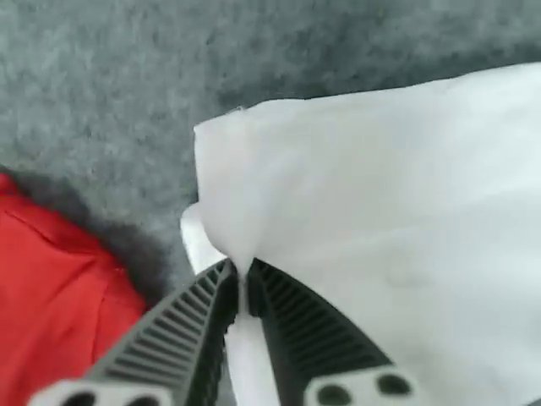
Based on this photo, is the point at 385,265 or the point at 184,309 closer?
the point at 184,309

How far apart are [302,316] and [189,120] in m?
0.099

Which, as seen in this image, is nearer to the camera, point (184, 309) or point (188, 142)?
point (184, 309)

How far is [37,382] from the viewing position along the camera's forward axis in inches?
6.54

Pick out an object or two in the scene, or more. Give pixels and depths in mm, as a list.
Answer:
- red shirt (50,312): 163 mm

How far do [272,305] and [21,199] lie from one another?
0.131 meters

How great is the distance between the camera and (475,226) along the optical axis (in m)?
0.151

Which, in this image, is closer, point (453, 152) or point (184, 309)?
point (184, 309)

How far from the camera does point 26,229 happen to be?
15.9cm

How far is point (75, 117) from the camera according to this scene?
0.541 ft

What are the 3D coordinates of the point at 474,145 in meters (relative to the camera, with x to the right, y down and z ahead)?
(0.081, -0.020, 0.148)

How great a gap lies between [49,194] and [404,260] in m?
0.156

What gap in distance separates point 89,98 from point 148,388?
129 millimetres

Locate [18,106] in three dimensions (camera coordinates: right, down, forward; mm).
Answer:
(-105, -40, 165)

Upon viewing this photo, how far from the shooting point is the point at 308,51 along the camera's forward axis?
0.154 metres

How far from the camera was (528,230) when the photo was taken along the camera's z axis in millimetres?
147

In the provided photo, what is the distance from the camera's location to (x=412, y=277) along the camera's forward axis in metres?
0.154

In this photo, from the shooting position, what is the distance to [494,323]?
5.91 inches
